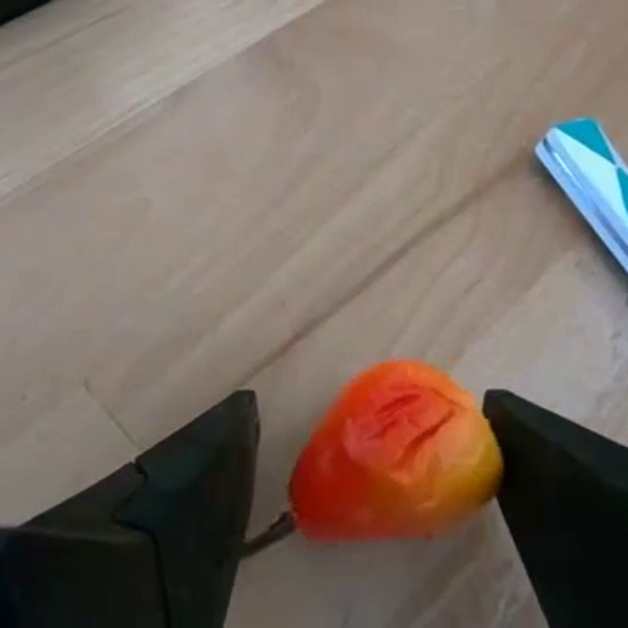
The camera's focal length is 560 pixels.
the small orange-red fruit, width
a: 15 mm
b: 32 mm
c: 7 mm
b
